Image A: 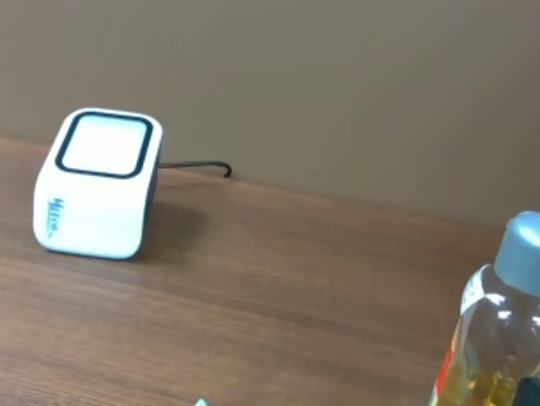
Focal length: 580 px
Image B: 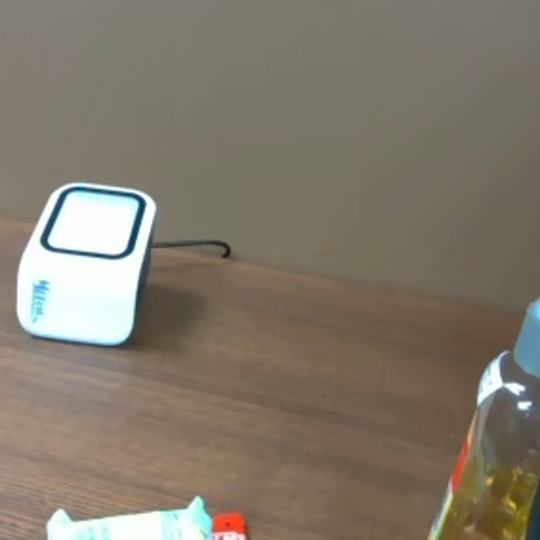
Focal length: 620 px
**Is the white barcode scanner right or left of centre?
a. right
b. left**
b.

